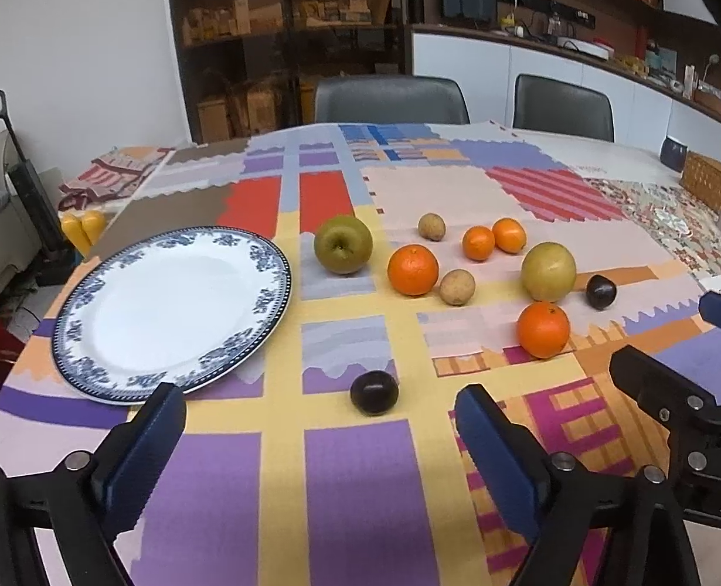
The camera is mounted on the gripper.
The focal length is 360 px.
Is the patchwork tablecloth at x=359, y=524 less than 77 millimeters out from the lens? No.
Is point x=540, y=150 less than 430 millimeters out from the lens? No.
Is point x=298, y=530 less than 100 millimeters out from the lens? No.
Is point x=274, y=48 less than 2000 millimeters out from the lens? Yes.
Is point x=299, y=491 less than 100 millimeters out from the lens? No.
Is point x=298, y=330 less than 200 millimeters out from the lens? No.
